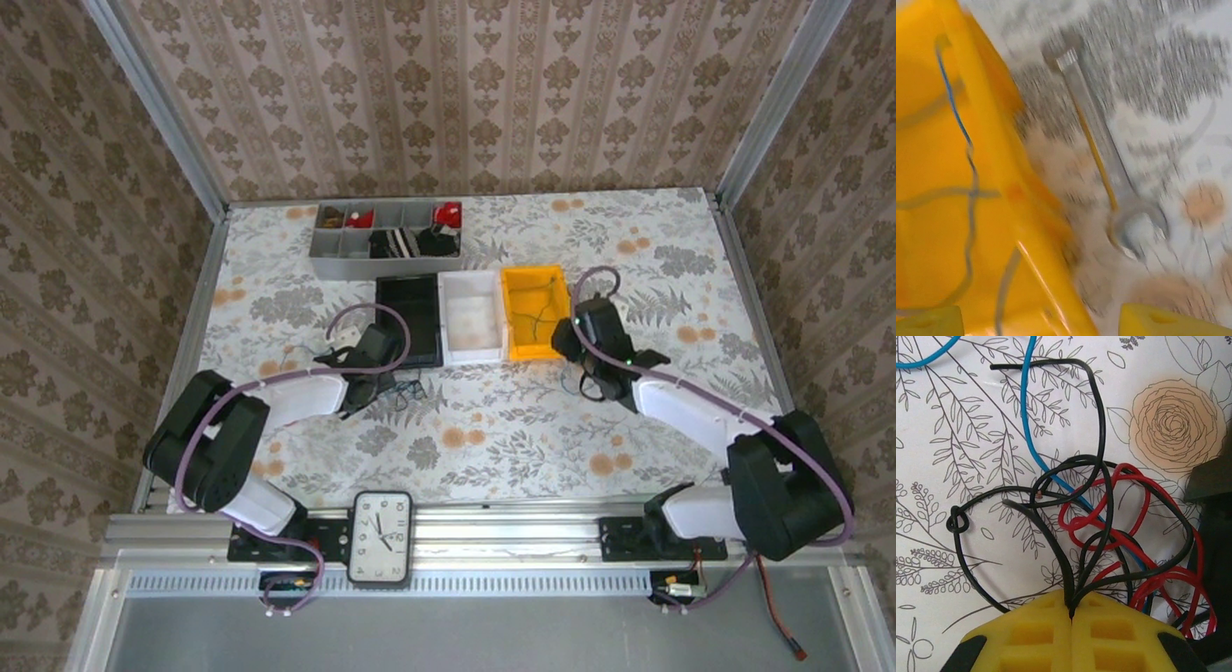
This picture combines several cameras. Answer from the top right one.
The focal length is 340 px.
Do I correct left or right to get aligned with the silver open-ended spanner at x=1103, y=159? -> I'd say right.
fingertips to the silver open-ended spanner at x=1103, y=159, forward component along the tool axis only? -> That'd be 0.106 metres.
